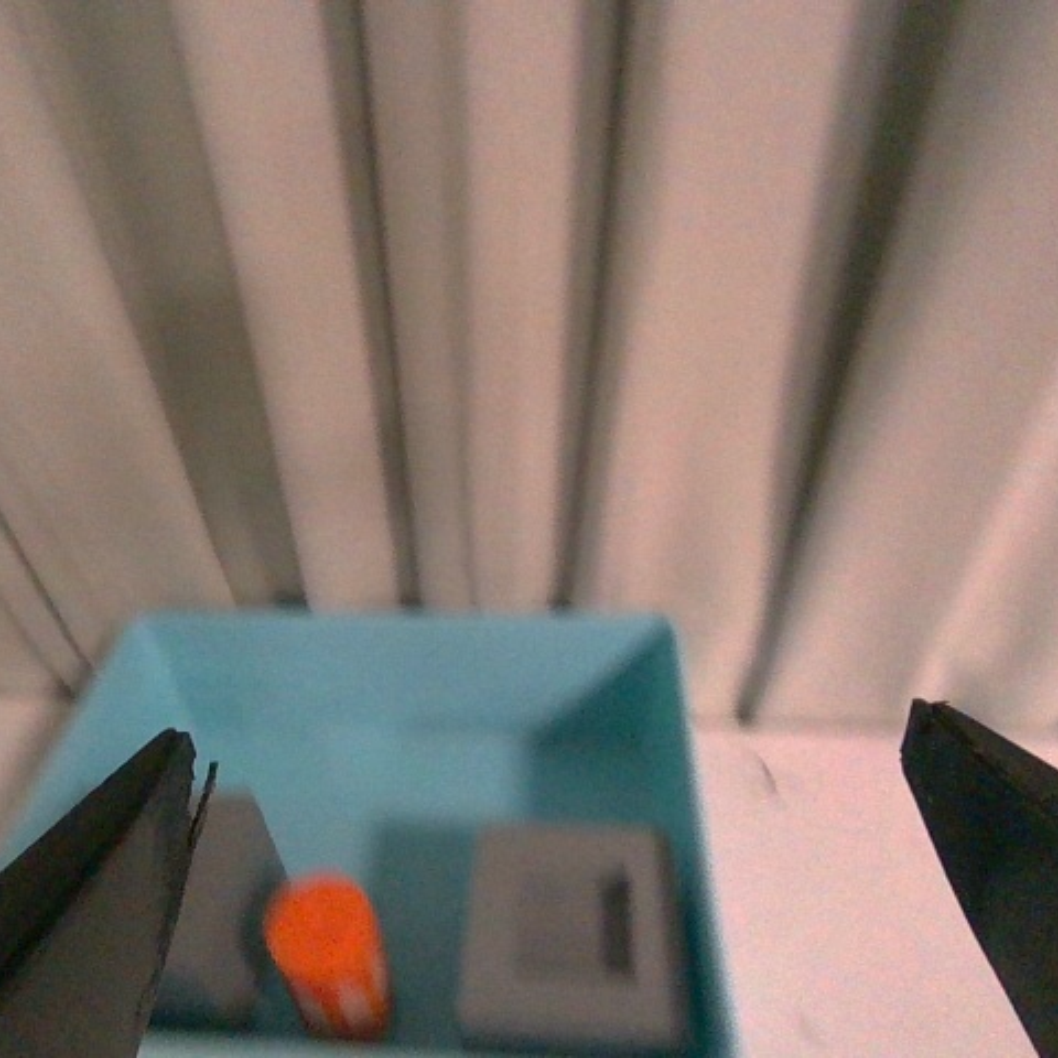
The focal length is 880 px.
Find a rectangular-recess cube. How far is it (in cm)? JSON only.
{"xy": [574, 933], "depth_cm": 35.4}
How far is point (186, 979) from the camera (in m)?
0.35
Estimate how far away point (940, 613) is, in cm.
44.8
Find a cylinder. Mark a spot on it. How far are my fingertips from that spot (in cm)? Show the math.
Where the fingertips would meet: at (510, 736), depth ≈ 10.0 cm
Cylinder: at (329, 955), depth ≈ 34.6 cm
Forward = object depth - fingertip depth = 34.6 - 10.0 = 24.6 cm
Right of the fingertips ≈ -5.2 cm
Down from the fingertips ≈ 14.2 cm
Distance = √(forward² + right² + down²) = √(24.6² + (-5.2)² + 14.2²) = 28.9 cm
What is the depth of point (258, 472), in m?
0.47
